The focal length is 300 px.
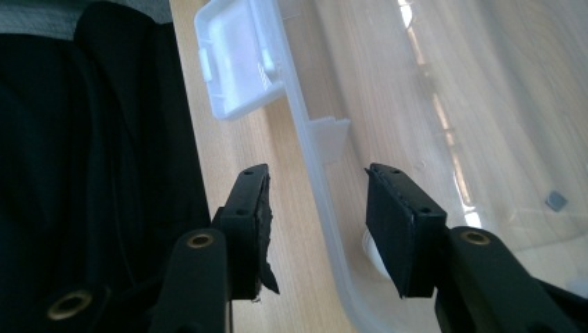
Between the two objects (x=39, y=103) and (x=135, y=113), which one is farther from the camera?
(x=135, y=113)

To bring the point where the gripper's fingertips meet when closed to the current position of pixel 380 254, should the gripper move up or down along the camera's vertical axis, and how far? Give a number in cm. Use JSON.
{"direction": "down", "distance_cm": 2.1}

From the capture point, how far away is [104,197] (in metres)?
0.236

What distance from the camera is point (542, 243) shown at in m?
0.199

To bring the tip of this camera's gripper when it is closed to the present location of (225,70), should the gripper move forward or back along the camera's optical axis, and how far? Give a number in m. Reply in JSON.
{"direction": "forward", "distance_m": 0.058}

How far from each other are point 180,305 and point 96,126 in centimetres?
24.6

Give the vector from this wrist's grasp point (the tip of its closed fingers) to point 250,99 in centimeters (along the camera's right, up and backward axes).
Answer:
(-3.1, 4.0, -3.9)

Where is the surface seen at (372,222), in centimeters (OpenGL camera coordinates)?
(2.7, -1.9, -10.2)

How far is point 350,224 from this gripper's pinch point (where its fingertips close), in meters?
0.111

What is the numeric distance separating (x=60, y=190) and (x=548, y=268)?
343mm

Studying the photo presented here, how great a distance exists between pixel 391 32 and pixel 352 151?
3.89 inches

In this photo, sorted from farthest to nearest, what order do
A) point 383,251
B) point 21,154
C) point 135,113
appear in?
point 135,113 → point 21,154 → point 383,251

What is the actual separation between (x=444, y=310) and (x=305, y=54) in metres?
0.207

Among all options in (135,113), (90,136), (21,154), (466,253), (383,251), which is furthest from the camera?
(135,113)

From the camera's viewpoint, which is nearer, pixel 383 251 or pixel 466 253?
pixel 466 253

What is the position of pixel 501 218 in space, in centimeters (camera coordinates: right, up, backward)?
(14.1, -3.6, -20.4)

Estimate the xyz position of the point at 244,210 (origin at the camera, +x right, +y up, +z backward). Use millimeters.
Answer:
(-12, -11, -76)

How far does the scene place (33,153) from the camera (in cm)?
21.3

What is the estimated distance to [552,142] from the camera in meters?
0.207

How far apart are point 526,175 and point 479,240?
0.601 feet

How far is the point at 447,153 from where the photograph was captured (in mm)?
214

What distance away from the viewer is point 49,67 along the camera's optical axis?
0.245 meters

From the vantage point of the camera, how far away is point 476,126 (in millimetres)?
214

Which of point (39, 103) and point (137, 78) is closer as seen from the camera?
point (39, 103)

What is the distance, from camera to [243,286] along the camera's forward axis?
0.249 feet

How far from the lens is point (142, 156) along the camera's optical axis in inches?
10.54

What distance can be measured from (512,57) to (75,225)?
34.7cm
